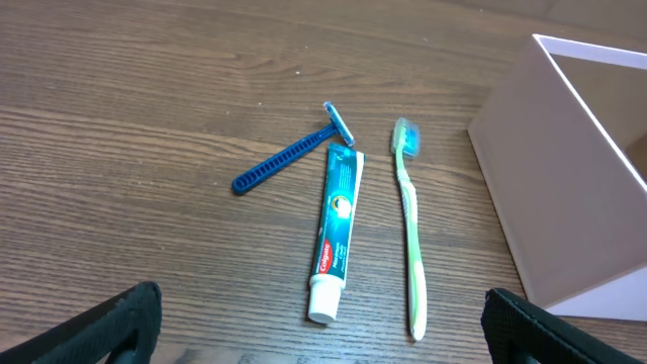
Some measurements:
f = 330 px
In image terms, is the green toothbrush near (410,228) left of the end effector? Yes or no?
No.
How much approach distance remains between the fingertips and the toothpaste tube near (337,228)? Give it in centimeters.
11.5
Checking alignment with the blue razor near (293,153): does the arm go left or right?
left
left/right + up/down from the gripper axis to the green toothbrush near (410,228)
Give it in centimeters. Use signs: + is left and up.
[-6.4, -6.6]
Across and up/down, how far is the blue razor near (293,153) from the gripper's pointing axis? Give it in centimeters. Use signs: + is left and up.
[2.6, -2.4]
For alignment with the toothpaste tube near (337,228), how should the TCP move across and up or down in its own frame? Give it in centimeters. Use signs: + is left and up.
[-0.8, -5.2]
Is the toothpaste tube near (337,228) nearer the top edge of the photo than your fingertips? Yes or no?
Yes.
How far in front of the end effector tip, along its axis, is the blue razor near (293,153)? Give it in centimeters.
18.1
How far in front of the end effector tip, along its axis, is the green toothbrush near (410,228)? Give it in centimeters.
13.7
